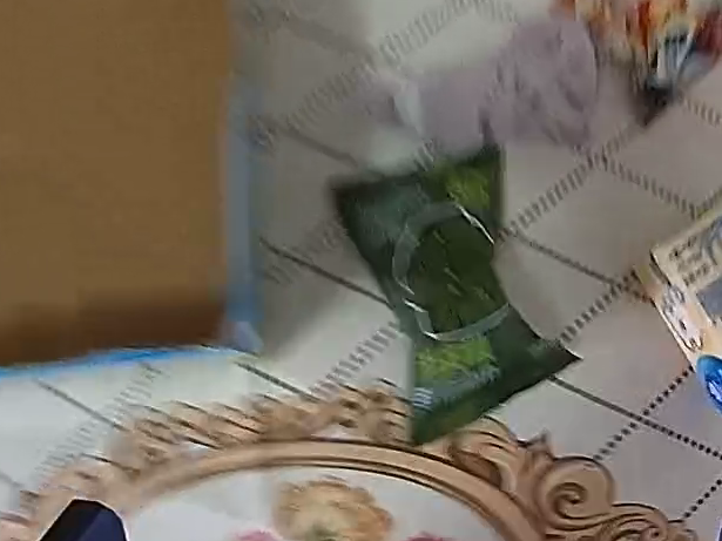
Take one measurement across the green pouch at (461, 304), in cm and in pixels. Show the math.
True size ≈ 11.4 cm
Edge pixels: (414, 163), (496, 406)
Apparent size = sqrt((496 - 414)^2 + (406 - 163)^2) = 256 px
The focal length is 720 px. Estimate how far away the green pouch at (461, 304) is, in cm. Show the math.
Distance = focal length * true size / apparent size = 720 * 11.4 / 256 = 32.1 cm
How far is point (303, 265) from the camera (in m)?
0.331
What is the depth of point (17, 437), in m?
0.312
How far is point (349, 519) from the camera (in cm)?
31.7
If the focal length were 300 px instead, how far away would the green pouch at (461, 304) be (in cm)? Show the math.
Distance = focal length * true size / apparent size = 300 * 11.4 / 256 = 13.4 cm
